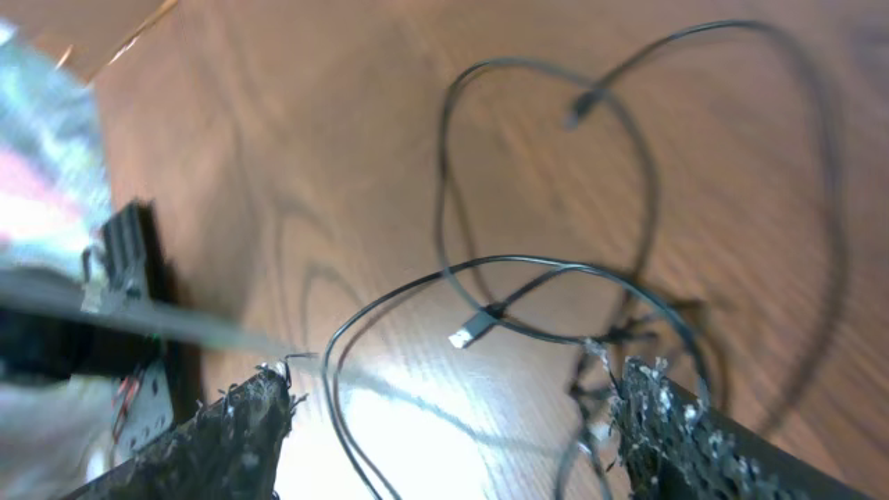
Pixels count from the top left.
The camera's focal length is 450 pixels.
**Question:** Estimate depth: the small plug at (482, 321). Answer in a sentence.
**Answer:** Its depth is about 14 inches.

**Question:** To center the gripper on the small plug at (482, 321), go left or right? Tell me briefly.
**Answer:** Right, judging by the image.

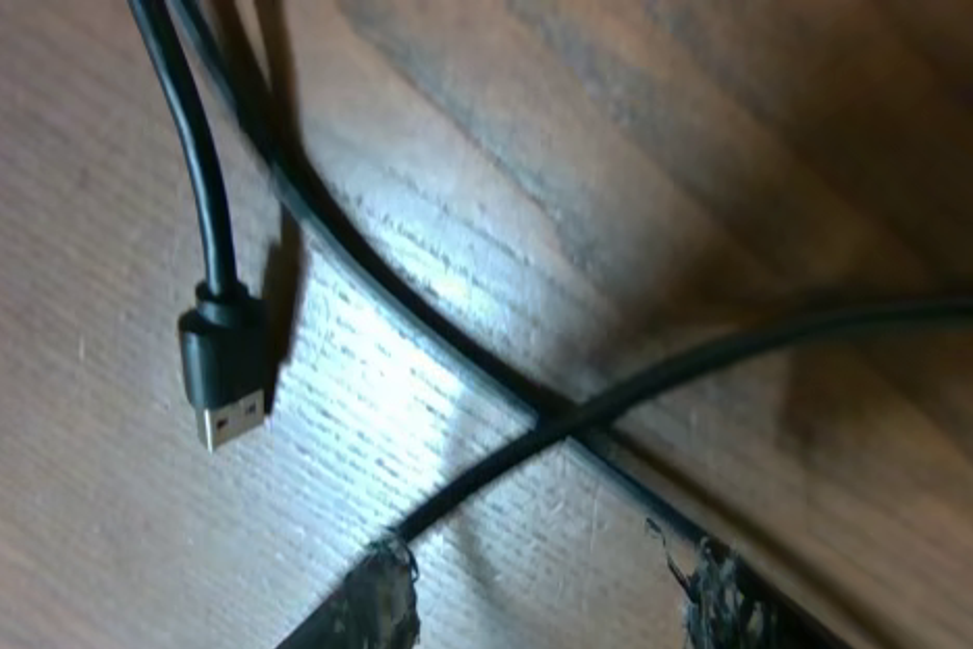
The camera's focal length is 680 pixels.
**Question:** Estimate depth: the small plug. Answer in a sentence.
**Answer:** Its depth is about 5 inches.

**Question:** To center the gripper on the small plug, go left or right? Tell me briefly.
**Answer:** Left, judging by the image.

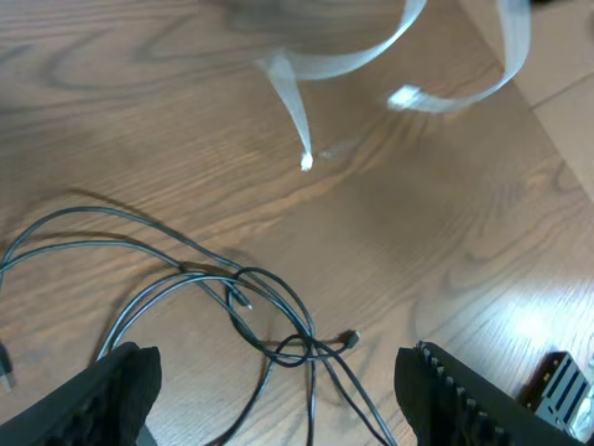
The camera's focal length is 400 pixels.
**Question:** Estimate depth: the small plug at (0, 359). Answer in a sentence.
**Answer:** Its depth is about 13 inches.

**Question:** To center the gripper on the small plug at (0, 359), go left or right? Tell me briefly.
**Answer:** Left, judging by the image.

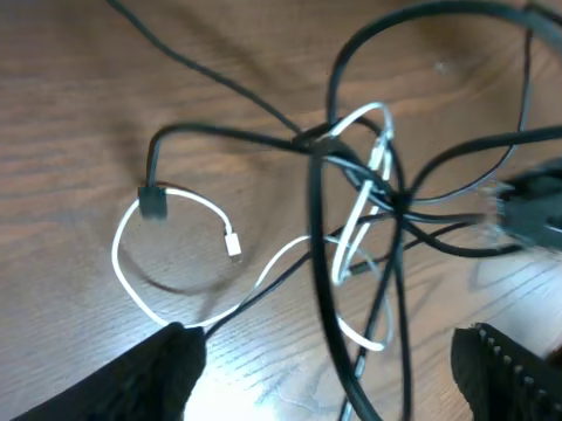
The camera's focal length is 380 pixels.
**Question:** Estimate depth: the small plug at (152, 194). Answer in a sentence.
**Answer:** Its depth is about 11 inches.

**Question:** To center the gripper on the small plug at (152, 194), go left or right? Tell me briefly.
**Answer:** Left, judging by the image.

